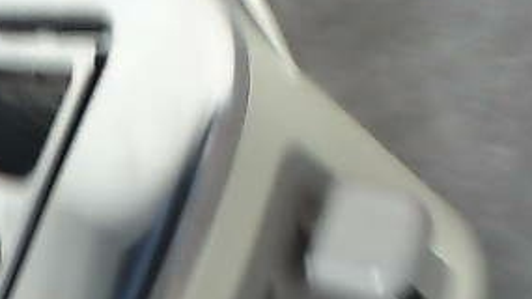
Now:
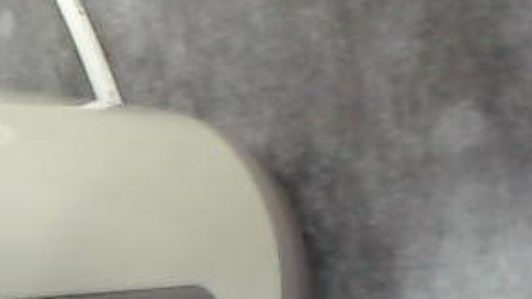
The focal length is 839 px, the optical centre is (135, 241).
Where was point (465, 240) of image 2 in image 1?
out of view
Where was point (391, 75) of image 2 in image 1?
out of view
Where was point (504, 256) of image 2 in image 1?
out of view
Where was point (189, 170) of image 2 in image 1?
[444, 207]
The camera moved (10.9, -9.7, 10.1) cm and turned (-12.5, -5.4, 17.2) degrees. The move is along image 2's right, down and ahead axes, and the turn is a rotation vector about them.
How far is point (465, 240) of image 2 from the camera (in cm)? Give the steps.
Match in image 1: out of view, so can't triangulate
Depth by eye ≈ 17.9 cm
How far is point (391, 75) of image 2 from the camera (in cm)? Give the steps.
Match in image 1: out of view, so can't triangulate
Depth by eye ≈ 19.2 cm
